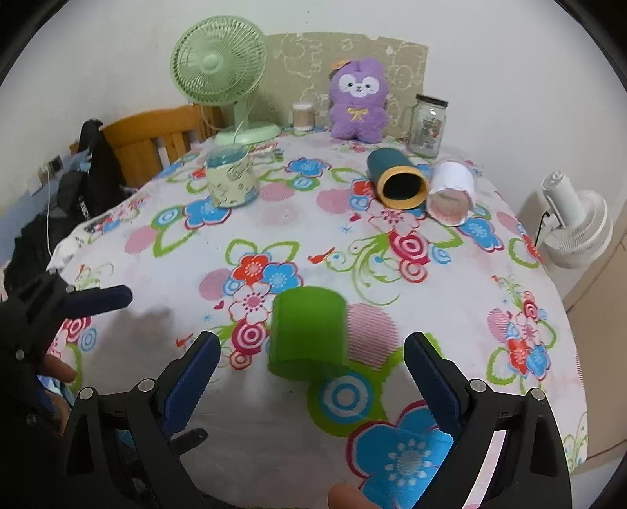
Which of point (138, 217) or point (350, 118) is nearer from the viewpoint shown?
point (138, 217)

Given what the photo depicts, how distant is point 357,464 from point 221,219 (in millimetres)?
284

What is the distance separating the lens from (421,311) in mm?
187

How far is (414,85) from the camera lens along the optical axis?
0.43 metres

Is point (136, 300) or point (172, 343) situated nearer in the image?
point (172, 343)

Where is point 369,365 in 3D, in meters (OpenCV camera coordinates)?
(0.041, 0.069, 0.157)

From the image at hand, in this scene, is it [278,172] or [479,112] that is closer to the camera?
[278,172]

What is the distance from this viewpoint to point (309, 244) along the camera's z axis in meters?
0.24

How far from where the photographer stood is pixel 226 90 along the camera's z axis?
367 millimetres

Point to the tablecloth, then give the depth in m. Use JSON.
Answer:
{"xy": [274, 219], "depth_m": 0.274}

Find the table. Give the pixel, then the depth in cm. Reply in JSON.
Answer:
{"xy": [274, 431], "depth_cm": 12.6}

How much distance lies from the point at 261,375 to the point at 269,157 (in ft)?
1.26

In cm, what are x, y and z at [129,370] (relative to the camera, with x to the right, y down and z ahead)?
(-15.0, 8.4, 14.4)

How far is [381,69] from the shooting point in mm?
408

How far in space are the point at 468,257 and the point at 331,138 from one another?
414 mm

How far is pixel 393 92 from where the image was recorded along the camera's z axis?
46.3 cm

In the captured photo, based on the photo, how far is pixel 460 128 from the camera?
1.554 ft

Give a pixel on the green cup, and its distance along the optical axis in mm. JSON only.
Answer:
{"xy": [308, 333], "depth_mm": 127}

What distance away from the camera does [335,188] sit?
1.066 ft

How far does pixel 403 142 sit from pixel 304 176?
13.22 inches
